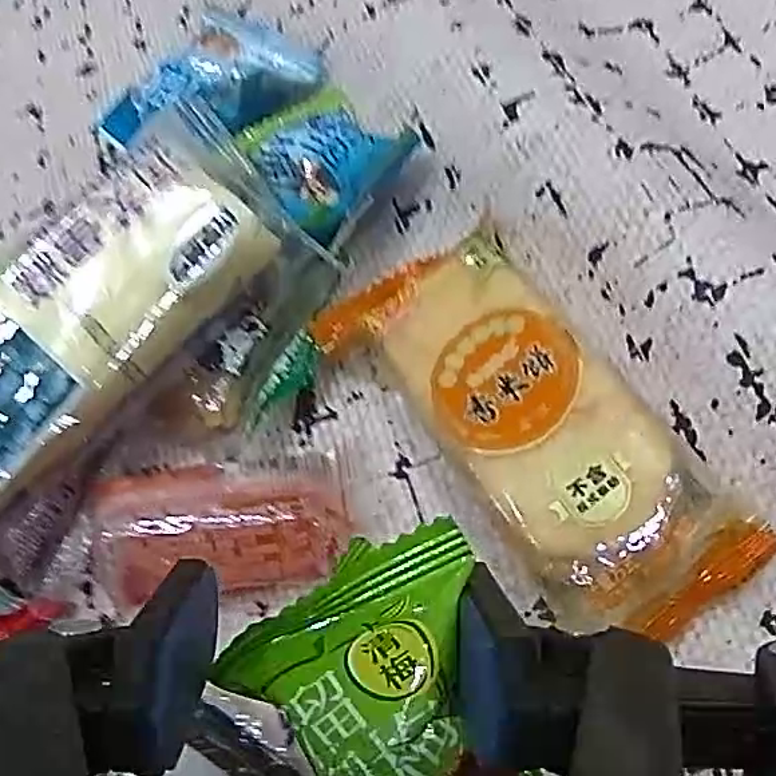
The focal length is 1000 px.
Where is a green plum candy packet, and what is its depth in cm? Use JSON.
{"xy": [400, 735], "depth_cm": 11.9}
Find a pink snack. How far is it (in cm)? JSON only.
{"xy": [226, 527], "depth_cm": 20.2}
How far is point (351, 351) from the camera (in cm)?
24.4
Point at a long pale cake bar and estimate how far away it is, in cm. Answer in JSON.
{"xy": [39, 373], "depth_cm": 21.1}
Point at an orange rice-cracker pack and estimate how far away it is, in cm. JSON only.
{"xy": [534, 427], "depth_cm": 19.1}
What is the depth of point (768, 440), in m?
0.182
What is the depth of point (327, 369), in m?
0.243
